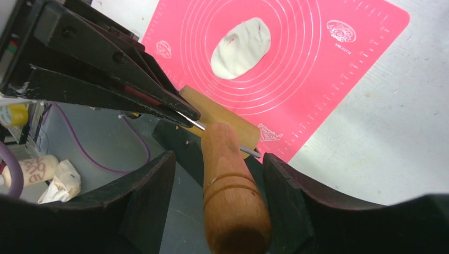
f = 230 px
### Would it be correct to say the wooden roller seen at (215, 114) sits farther from the lens than the dough?
No.

### Would the lens need a longer focus distance for the dough than for the wooden roller?
Yes.

### If y grows downward from the top of the photo, does the dough have a bigger y than the wooden roller?
No.

